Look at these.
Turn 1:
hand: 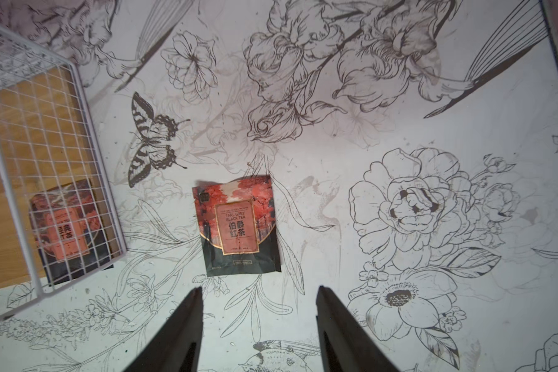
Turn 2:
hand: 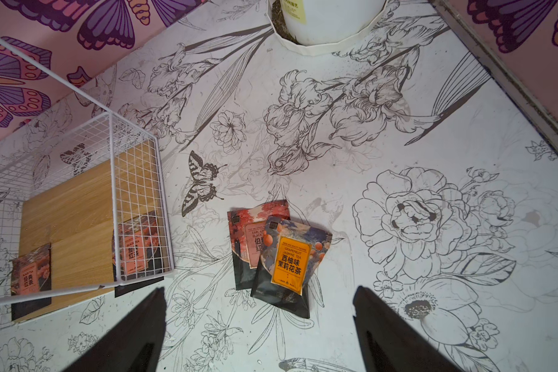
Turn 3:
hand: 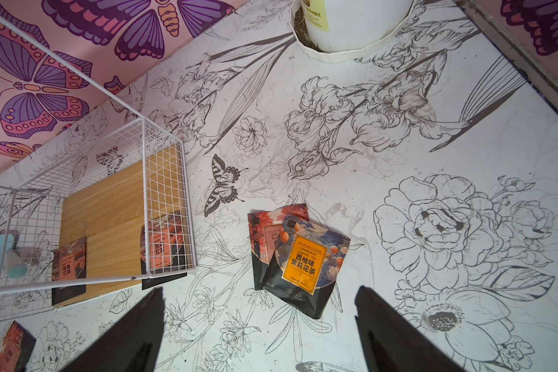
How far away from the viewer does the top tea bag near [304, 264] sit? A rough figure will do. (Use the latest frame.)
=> About 24cm.
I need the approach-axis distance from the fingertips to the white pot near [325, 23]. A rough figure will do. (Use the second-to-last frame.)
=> About 24cm.
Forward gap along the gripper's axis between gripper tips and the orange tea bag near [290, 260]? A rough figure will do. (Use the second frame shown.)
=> The orange tea bag near [290, 260] is 11cm ahead.
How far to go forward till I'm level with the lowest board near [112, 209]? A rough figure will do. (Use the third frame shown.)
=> Close to 25cm.
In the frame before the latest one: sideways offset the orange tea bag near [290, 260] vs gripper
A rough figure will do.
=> Roughly 3cm right.
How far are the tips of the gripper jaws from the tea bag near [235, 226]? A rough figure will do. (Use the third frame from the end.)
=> It's 12cm.
